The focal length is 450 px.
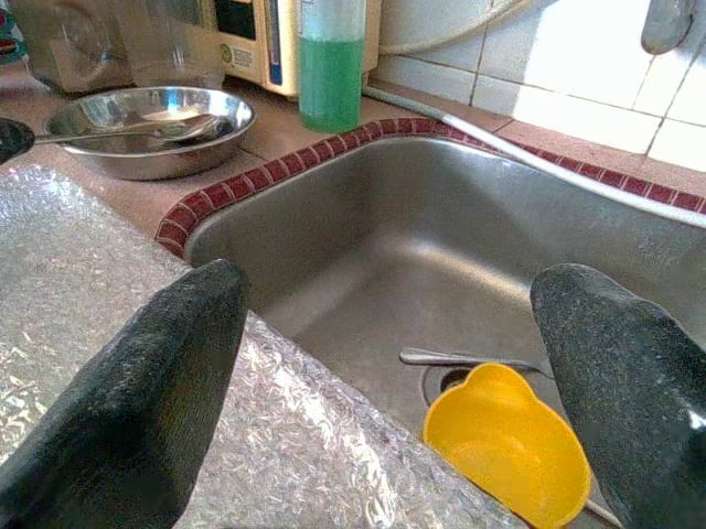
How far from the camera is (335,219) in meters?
0.445

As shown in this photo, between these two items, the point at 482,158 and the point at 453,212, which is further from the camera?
the point at 453,212

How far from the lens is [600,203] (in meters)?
0.384

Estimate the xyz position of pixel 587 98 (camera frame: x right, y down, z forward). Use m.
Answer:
(0.235, -0.161, 0.439)

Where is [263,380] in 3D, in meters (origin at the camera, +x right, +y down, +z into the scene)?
(-0.035, 0.047, 0.173)

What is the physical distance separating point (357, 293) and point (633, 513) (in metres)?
0.404

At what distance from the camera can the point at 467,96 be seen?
0.512 meters

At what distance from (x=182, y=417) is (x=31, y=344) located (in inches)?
6.29

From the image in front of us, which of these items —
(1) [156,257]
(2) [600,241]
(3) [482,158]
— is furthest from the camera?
(3) [482,158]

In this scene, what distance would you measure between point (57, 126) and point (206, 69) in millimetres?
175

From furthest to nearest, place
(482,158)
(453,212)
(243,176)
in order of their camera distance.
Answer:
(453,212) → (482,158) → (243,176)

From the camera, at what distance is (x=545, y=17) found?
0.429 meters

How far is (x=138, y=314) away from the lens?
7.1cm

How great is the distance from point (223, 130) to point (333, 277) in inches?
7.07

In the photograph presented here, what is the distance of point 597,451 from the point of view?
0.075m

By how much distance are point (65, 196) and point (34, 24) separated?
260 millimetres

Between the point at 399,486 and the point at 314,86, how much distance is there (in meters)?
0.354

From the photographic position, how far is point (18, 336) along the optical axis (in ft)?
0.611

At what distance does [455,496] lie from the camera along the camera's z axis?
13.9cm

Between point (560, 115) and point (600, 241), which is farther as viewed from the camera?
point (560, 115)

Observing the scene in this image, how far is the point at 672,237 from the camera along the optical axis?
35.9cm

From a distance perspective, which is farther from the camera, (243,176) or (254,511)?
(243,176)

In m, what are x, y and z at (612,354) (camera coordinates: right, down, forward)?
(0.042, 0.015, 0.072)
